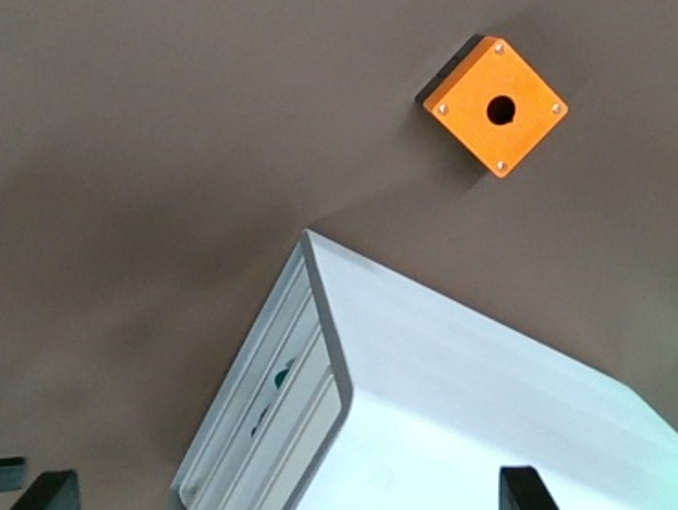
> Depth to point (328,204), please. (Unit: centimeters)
It's about 59.1 cm away.
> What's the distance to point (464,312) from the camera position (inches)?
Approximately 23.8 in.
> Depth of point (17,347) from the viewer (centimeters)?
Close to 61.1 cm.
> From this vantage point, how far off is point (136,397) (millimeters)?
It's 639 mm away.
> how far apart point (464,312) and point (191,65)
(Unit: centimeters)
Just about 30.1 cm.
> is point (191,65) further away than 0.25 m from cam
Yep
